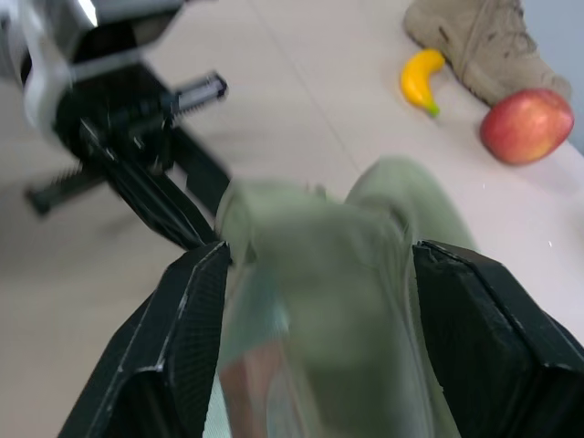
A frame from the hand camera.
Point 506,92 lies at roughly 45.4 centimeters from the camera.
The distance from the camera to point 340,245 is 11.2 centimeters.
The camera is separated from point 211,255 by 9.0 centimeters.
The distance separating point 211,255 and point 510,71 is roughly 51.5 centimeters.
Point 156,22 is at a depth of 14.6 centimeters.
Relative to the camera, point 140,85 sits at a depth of 17.6 centimeters.
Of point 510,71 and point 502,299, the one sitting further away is point 510,71.
